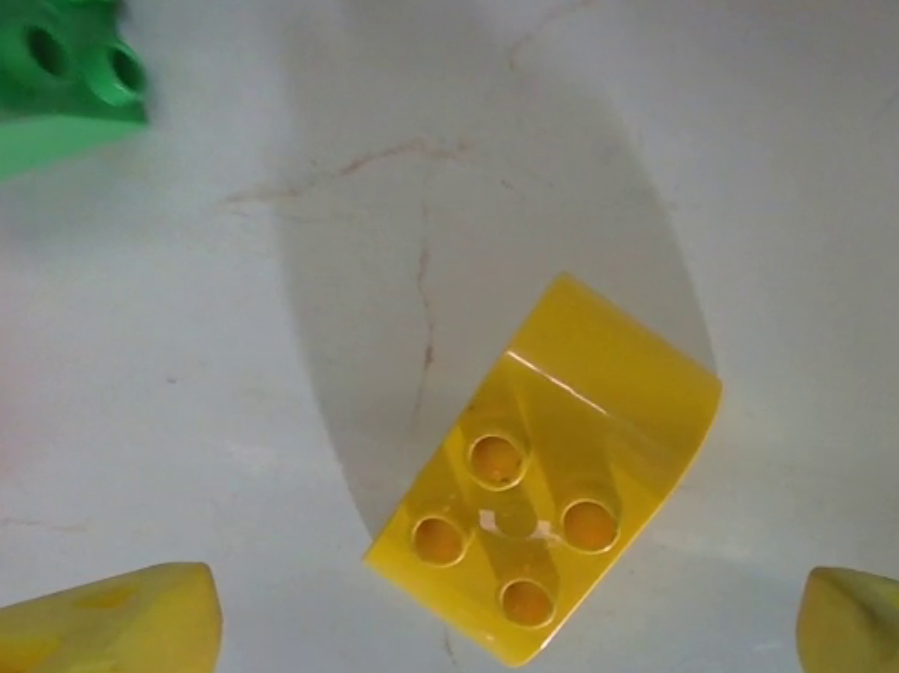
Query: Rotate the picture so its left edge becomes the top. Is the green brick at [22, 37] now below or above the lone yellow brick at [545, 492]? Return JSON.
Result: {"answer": "above"}
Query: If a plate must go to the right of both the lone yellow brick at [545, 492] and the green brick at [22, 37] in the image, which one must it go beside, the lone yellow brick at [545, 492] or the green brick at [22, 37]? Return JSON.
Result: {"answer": "the lone yellow brick"}
